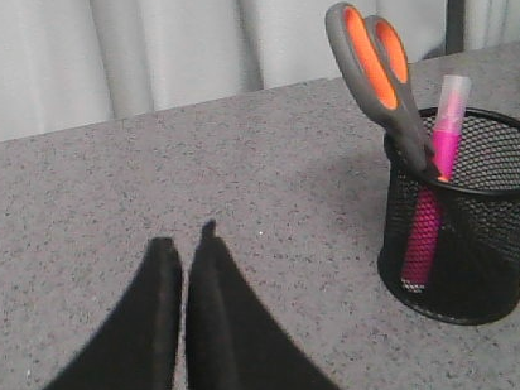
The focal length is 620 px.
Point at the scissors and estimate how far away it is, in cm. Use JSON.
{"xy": [366, 44], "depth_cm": 35.2}
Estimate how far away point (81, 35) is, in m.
0.54
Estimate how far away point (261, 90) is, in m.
0.65
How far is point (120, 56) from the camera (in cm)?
59.1
